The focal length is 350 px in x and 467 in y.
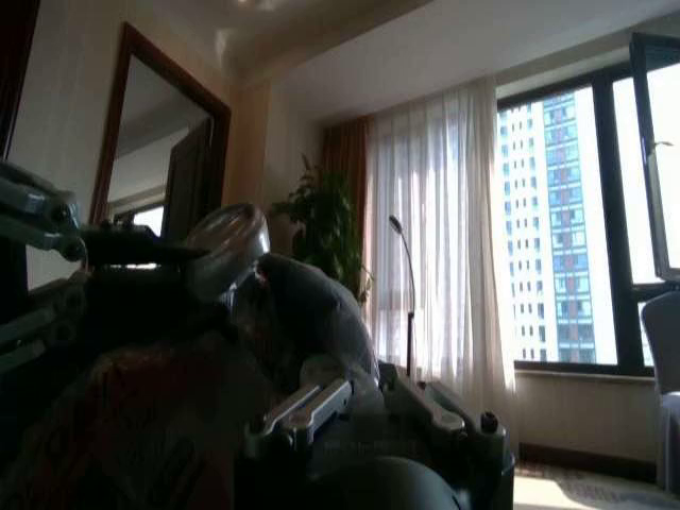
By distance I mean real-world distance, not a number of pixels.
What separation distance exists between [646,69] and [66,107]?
376.6cm

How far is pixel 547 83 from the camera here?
2.953m

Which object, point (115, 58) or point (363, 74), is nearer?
point (115, 58)

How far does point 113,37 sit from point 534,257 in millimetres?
3283

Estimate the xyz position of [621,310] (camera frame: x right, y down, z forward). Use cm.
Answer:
(199.3, 26.7, 246.2)

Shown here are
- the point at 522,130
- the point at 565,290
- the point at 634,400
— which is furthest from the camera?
the point at 522,130

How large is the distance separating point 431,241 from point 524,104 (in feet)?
4.097

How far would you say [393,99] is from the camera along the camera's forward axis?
327.0 centimetres

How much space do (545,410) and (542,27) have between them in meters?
2.063

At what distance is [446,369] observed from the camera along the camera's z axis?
2.748 metres

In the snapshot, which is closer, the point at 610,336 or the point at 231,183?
the point at 610,336

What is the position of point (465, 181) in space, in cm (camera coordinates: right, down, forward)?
(105.4, -51.7, 297.1)

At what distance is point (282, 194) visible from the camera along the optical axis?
2.998 metres

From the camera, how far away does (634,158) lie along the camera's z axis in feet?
8.525

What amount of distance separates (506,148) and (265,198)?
2.143 meters

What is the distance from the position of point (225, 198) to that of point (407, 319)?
1.714m

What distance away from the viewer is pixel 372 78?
9.798 ft

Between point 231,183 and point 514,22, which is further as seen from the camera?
point 231,183

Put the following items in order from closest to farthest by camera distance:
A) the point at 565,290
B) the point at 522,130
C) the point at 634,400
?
the point at 634,400
the point at 565,290
the point at 522,130

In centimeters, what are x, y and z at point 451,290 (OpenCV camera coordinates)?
(89.1, 18.3, 286.2)

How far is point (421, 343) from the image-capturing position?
290.4 centimetres

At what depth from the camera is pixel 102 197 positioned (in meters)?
2.034

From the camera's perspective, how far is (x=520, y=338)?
8.965 ft
